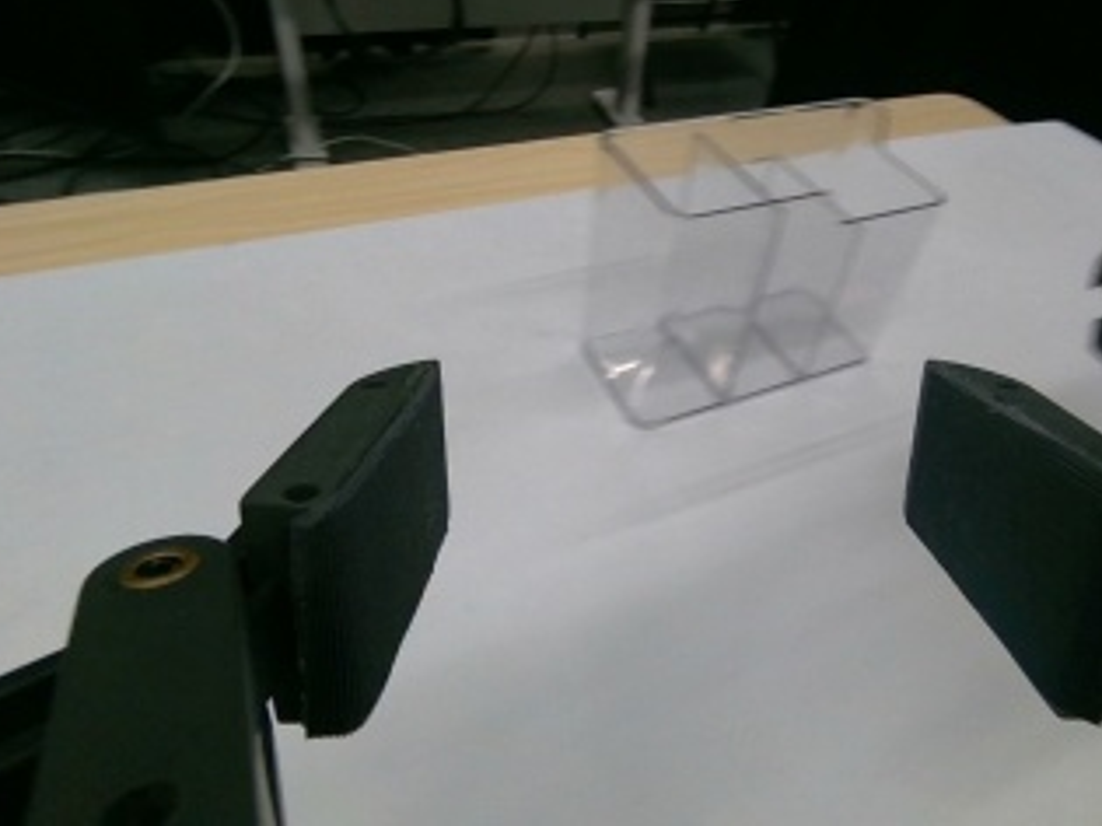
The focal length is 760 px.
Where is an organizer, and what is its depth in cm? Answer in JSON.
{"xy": [760, 204], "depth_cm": 25.5}
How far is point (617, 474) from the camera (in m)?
0.296
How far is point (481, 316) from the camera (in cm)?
35.1
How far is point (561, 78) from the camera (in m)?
1.990
